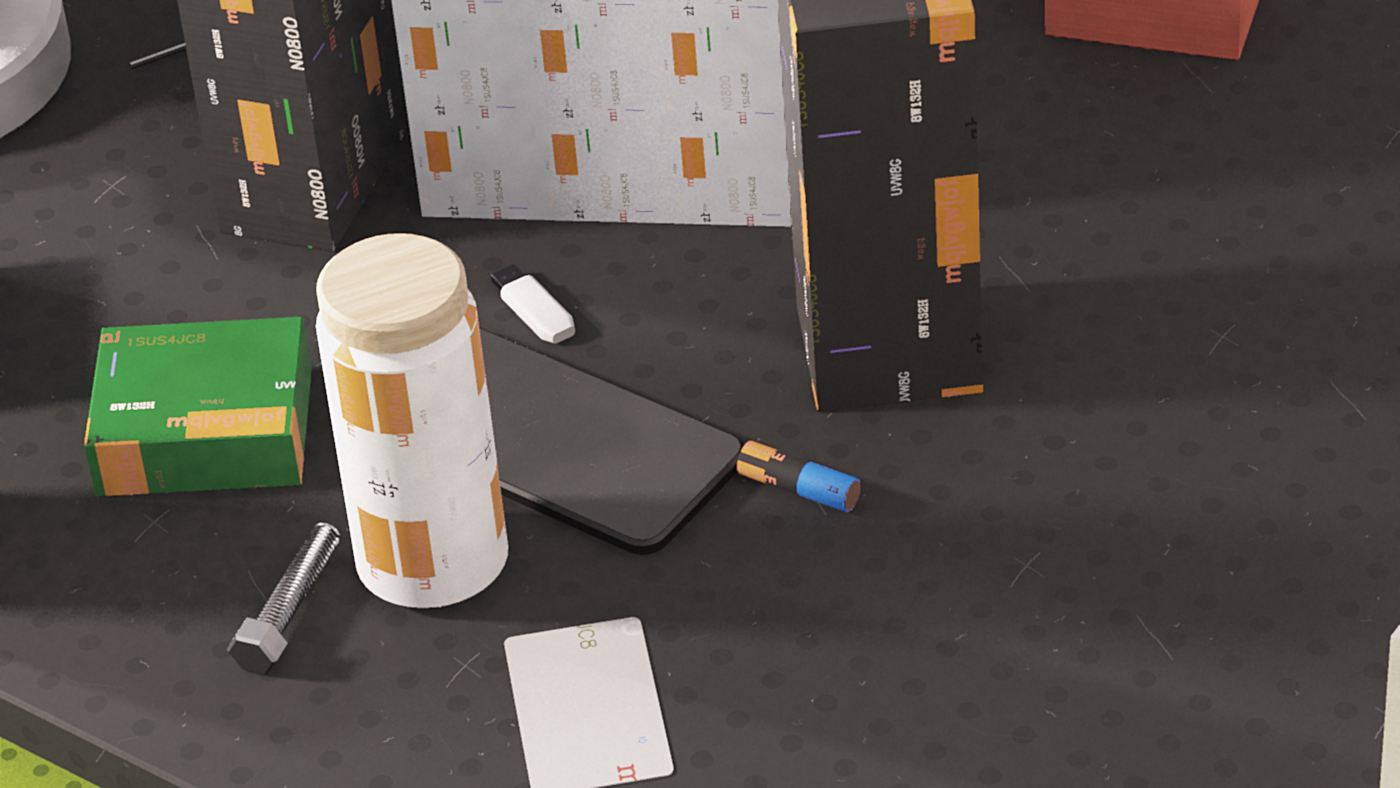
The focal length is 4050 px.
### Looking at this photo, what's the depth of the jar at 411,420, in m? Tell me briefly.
Roughly 1.53 m.

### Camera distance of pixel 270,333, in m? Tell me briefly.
Approximately 1.69 m.

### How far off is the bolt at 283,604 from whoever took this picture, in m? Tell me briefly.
The depth is 1.59 m.

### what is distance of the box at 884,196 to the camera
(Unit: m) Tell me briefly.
Roughly 1.60 m.

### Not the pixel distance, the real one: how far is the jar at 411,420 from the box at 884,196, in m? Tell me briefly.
Best guess: 0.21 m.

